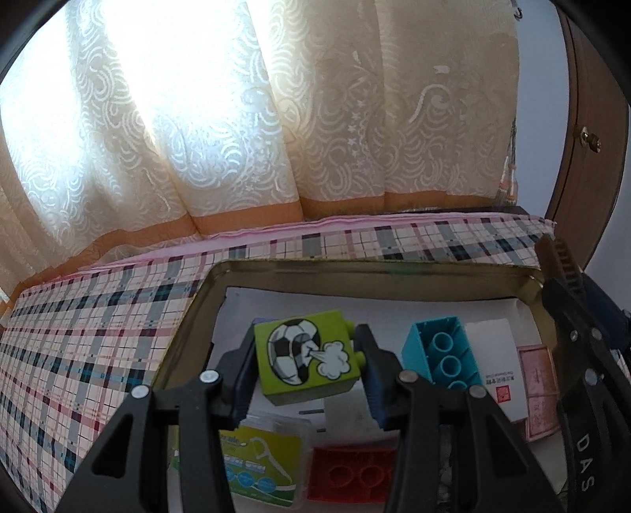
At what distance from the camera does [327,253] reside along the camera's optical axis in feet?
0.834

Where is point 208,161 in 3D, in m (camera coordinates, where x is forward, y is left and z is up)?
(0.225, 0.108, 0.117)

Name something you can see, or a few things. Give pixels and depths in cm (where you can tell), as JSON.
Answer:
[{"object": "plaid cloth", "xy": [91, 336]}, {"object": "teal hollow block", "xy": [442, 357], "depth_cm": 11.5}, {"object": "red block", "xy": [351, 478]}, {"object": "white card", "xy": [497, 367], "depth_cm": 10.9}, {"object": "metal tray", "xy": [394, 270], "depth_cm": 16.8}, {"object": "floss-pick packet", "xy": [256, 472], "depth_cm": 8.6}]

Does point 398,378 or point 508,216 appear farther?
point 508,216

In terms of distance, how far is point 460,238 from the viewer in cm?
25.2

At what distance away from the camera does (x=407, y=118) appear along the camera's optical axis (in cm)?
21.0

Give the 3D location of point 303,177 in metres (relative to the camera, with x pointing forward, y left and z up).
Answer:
(0.266, 0.006, 0.108)

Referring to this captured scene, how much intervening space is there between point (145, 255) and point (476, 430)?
37.3cm

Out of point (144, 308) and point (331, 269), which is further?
point (144, 308)

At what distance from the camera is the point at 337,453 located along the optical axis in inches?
3.83

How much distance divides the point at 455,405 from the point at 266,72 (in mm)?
271

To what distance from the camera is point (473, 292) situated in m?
0.170

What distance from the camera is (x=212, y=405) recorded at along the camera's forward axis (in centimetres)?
6.6

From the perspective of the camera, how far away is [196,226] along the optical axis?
0.297 m

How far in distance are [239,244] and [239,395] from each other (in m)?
0.223

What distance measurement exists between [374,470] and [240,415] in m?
0.080

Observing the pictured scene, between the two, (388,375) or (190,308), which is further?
(190,308)

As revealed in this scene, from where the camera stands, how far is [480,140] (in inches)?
8.76
